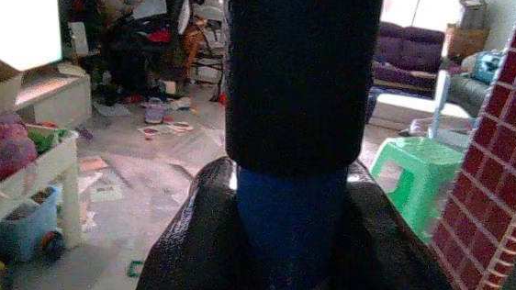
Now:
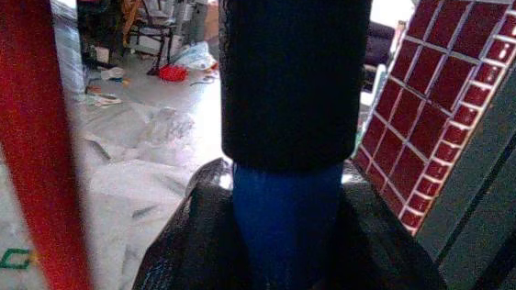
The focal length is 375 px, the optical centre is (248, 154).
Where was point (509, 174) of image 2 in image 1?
out of view
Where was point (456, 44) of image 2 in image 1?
out of view
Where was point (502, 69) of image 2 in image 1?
out of view
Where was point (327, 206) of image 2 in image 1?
on the gripper
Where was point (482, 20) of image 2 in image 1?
out of view
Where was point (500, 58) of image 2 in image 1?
out of view
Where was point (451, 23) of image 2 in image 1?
out of view
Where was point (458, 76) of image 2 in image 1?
out of view
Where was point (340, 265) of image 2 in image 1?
on the gripper
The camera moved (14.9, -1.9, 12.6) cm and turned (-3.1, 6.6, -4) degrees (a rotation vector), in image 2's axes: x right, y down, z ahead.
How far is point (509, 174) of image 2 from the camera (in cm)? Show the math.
Same point in image 1: out of view, so can't triangulate
Depth ~ 35.3 cm
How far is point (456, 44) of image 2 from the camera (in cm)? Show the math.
Same point in image 1: out of view, so can't triangulate
Depth ~ 38.1 cm
